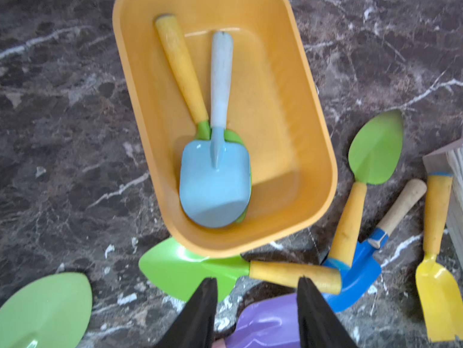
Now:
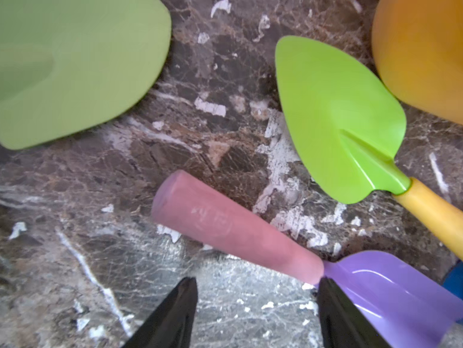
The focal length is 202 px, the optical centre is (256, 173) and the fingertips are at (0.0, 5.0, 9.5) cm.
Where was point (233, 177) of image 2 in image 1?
[157, 324]
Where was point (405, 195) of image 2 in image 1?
[250, 274]
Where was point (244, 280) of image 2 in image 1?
out of view
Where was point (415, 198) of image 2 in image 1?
[256, 272]
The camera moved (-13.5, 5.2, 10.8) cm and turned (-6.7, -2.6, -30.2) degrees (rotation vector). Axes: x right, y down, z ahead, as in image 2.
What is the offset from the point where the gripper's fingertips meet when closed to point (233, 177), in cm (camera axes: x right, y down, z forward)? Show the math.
In image 1: (157, 324)
Lens distortion: small
Corrected for the turn = (157, 324) rotated by (6.7, 2.6, 30.2) degrees = (122, 228)
Disparity in x = 122 - 233 = -111 px
Pixels from centre = 122 - 256 = -134 px
Depth = (focal length × move right - pixels from centre × move ahead) / disparity = (202 × (-13.5) - (-134) × 10.8) / (-111) = (-2727 - (-1447.2)) / (-111) = -1279.8 / (-111) = 11.5 cm
Right of the camera = (x - centre x) × depth / focal length = (233 - 256) × 11.5 / 202 = -1.3 cm
Down from the camera = (y - centre y) × depth / focal length = (177 - 173) × 11.5 / 202 = 0.2 cm
Offset = (right, down, depth) - fingertips = (-1.3, 0.2, 11.5) - (0.0, 5.0, 9.5) = (-1.3, -4.8, 2.0) cm
Between the fingers? no
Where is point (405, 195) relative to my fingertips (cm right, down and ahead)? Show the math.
In image 1: (250, 274)
Lens distortion: small
Corrected for the turn = (250, 274) rotated by (6.7, 2.6, 30.2) degrees = (217, 233)
Disparity in x = 217 - 405 = -188 px
Pixels from centre = 217 - 256 = -39 px
Depth = (focal length × move right - pixels from centre × move ahead) / disparity = (202 × (-13.5) - (-39) × 10.8) / (-188) = (-2727 - (-421.2)) / (-188) = -2305.8 / (-188) = 12.3 cm
Right of the camera = (x - centre x) × depth / focal length = (405 - 256) × 12.3 / 202 = 9.1 cm
Down from the camera = (y - centre y) × depth / focal length = (195 - 173) × 12.3 / 202 = 1.3 cm
Offset = (right, down, depth) - fingertips = (9.1, 1.3, 12.3) - (0.0, 5.0, 9.5) = (9.1, -3.7, 2.8) cm
Between the fingers? no
